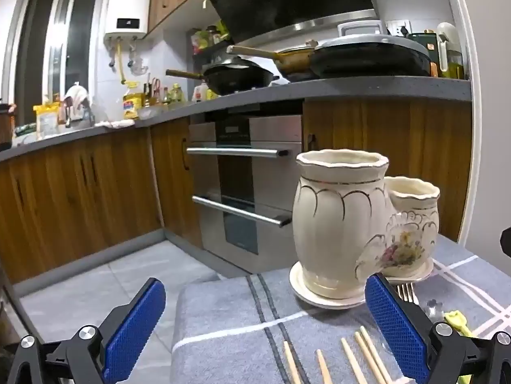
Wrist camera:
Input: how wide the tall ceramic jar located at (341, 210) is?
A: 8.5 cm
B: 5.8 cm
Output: A
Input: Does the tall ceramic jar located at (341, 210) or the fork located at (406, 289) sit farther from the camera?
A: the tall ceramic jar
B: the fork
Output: B
